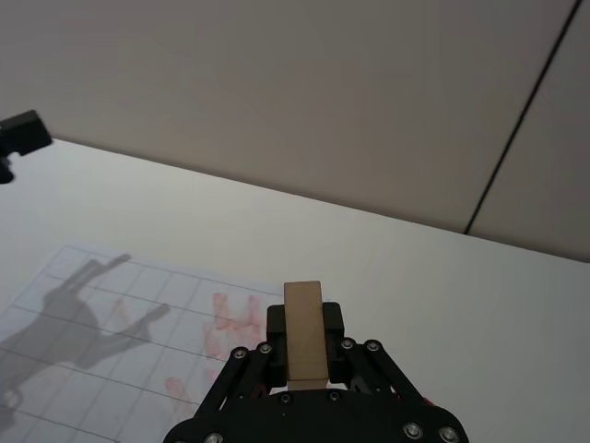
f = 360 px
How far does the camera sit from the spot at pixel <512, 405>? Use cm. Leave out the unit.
29.2
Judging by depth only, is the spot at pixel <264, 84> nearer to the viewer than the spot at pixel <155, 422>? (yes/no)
no
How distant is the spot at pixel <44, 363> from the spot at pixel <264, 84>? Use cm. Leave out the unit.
35.2
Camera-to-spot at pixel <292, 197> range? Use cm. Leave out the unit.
45.9
